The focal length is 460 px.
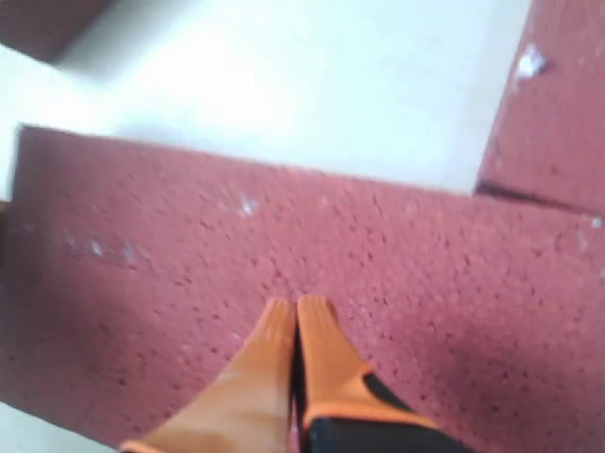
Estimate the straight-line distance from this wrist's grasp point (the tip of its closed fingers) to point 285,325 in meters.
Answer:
0.023

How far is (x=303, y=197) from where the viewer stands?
0.546 feet

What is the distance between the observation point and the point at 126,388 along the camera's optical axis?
0.601 ft

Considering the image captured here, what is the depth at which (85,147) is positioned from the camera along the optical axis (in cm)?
19.3

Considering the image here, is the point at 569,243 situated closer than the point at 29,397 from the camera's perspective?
Yes

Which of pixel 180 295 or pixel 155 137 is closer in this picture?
pixel 180 295

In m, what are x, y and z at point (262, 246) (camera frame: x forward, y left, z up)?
(0.170, 0.014, -0.015)

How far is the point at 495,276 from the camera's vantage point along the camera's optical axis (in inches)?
5.85

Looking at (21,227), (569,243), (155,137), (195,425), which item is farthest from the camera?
(155,137)

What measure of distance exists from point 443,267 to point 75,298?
0.475 feet

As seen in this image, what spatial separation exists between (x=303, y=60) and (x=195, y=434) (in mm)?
185

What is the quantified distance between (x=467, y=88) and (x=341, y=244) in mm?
92

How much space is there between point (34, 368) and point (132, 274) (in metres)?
0.061

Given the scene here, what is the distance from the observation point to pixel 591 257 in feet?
0.464

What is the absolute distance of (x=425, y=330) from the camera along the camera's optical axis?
0.154 metres

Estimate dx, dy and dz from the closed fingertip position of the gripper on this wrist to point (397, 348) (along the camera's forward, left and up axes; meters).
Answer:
(0.036, -0.033, -0.016)

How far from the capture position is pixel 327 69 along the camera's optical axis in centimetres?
21.5

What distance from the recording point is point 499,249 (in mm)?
148

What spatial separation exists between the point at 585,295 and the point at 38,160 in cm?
21.0

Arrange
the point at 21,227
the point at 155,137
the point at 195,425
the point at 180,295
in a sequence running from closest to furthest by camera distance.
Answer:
the point at 195,425, the point at 180,295, the point at 21,227, the point at 155,137

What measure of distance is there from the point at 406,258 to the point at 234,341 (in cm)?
7.0

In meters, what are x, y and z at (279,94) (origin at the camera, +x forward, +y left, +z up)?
(0.221, 0.010, 0.053)

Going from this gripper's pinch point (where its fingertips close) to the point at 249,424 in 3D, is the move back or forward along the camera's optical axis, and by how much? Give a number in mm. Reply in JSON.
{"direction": "back", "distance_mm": 55}

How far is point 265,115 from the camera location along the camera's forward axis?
223 mm

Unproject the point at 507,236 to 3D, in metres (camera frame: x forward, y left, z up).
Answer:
(0.148, -0.065, -0.009)

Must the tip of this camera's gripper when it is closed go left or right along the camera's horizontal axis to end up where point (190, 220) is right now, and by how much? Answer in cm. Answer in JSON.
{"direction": "left", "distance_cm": 4.2}

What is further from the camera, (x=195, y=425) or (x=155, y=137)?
(x=155, y=137)
